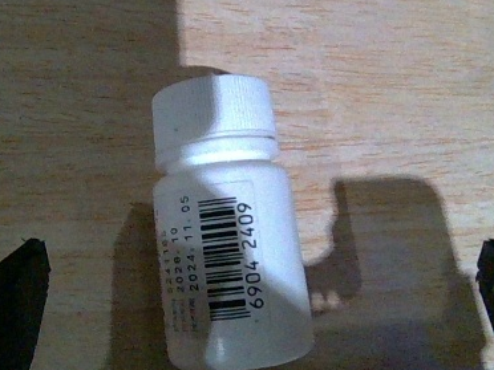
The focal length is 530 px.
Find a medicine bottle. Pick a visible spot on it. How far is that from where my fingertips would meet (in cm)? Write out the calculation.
Where the fingertips would meet: pixel (258, 260), depth ≈ 10.0 cm
Medicine bottle: pixel (227, 227), depth ≈ 9.7 cm
Forward = object depth − fingertip depth = 9.7 − 10.0 = -0.3 cm
Right of the fingertips ≈ -0.6 cm
Down from the fingertips ≈ -0.7 cm
Distance = √(forward² + right² + down²) = √((-0.3)² + (-0.6)² + (-0.7)²) = 1.0 cm
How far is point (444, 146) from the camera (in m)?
0.139
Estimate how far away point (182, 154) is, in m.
0.102
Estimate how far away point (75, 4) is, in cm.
13.4
